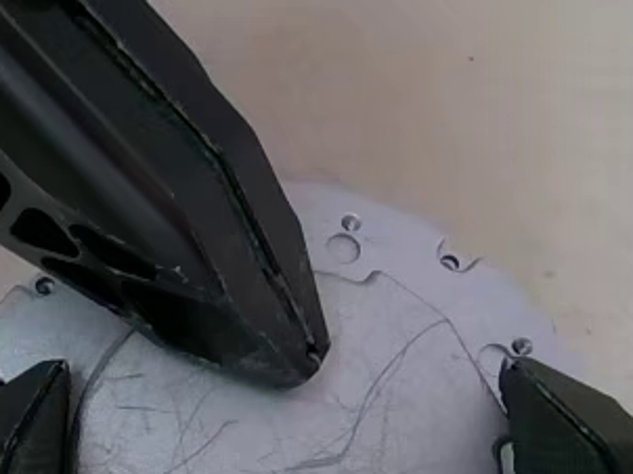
Prompt: Is pixel <124, 126> further away from the camera than pixel <590, 185>? Yes or no?
Response: no

Prompt: How much further away from here is pixel <313, 59> than pixel <172, 156>? Measure in centimeters.
Response: 9.1 cm

Prompt: Which is nearer to us in this shot, pixel <107, 139> or pixel <332, 300>?
Response: pixel <107, 139>

Prompt: Distance, pixel <590, 185> to pixel <256, 361>? Measure in centimeters.
Response: 10.8 cm

Prompt: Estimate the distance from the camera to pixel <256, 361>. Measure in centimeters.
Response: 9.1 cm

Prompt: Between pixel <107, 139> and pixel <332, 300>, what's the distance? Measure in centimeters.
Response: 4.1 cm

Prompt: How far does pixel <172, 156> sit from pixel <124, 126>? Measure in centimeters.
Response: 0.6 cm

